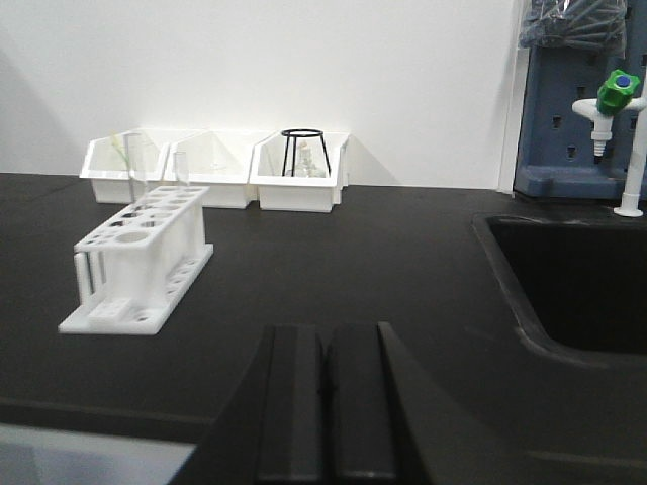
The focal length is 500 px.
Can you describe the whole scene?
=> This looks like a laboratory bench with a dark worktop and a pale wall behind it. A white tube rack stands on the left, with white bins along the back. On the right there is a dark sink with a tap and a blue board above it.
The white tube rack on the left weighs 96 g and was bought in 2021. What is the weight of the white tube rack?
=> The white tube rack weighs 96 g.
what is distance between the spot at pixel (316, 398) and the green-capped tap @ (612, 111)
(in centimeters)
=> about 72.8 centimetres
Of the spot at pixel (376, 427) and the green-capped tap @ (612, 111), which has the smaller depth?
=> the spot at pixel (376, 427)
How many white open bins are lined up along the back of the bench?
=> There are three white bins.
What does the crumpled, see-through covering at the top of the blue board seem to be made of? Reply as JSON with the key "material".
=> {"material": "plastic"}
